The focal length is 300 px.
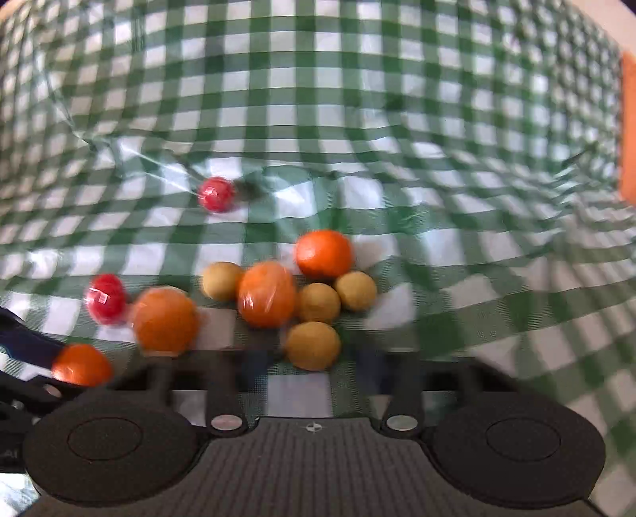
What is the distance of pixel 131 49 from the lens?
0.271m

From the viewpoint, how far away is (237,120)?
319mm

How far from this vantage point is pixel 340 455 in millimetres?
48

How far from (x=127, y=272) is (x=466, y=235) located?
25.6 cm

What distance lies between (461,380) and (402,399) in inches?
0.79

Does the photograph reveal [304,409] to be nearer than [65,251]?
Yes

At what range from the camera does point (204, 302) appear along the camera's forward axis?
176 mm

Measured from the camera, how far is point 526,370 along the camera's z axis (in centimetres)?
13.4

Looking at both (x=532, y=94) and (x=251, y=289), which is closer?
(x=251, y=289)

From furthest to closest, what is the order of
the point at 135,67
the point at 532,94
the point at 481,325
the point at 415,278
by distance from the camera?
the point at 532,94 → the point at 135,67 → the point at 415,278 → the point at 481,325

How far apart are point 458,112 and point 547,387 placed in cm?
37.3

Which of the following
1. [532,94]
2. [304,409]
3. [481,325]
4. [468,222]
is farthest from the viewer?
[532,94]

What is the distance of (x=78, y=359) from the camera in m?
0.105

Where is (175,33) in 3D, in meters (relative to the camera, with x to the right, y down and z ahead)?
(-0.190, -0.314, 0.273)

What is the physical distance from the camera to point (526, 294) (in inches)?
6.61

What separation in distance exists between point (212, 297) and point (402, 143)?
0.928ft

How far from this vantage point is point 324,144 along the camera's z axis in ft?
1.037

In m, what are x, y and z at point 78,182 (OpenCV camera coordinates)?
(-0.291, -0.104, 0.268)

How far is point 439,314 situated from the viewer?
157 mm

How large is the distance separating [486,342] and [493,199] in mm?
183

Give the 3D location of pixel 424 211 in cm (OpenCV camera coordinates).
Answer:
(8.4, -4.3, 21.7)

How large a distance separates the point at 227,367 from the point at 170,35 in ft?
1.401

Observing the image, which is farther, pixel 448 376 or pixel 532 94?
pixel 532 94
